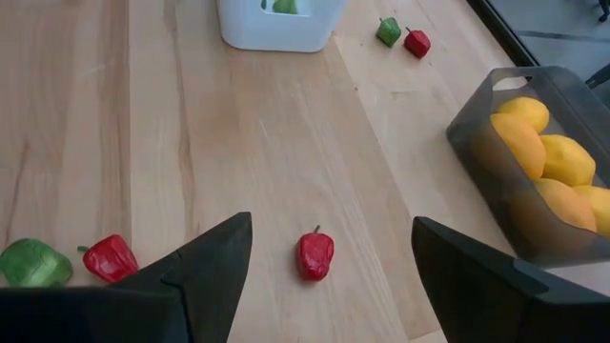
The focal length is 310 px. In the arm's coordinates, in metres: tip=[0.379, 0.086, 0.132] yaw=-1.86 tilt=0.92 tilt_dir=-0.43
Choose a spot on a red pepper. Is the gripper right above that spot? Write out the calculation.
Red pepper: pixel (316, 254)
Spot straight below the gripper: (286, 297)
Error right in the picture ≈ 0.019 m
Error up in the picture ≈ 0.027 m
Picture right, in the arm's axes = (cos(yaw), sin(yaw)) = (cos(-1.86), sin(-1.86)) = (-0.285, -0.958)
Picture up, in the arm's axes = (-sin(yaw), cos(yaw)) = (0.958, -0.285)
Move = error right * picture right + error up * picture up = 0.019 * (-0.285, -0.958) + 0.027 * (0.958, -0.285) = (0.020, -0.026) m
Target = tip + move = (0.379, 0.086) + (0.020, -0.026) = (0.399, 0.060) m
Length of the move = sqrt(0.020^2 + (-0.026)^2) = 0.033 m
Lined up (within 0.02 m)? 0.033 >= 0.02, so no
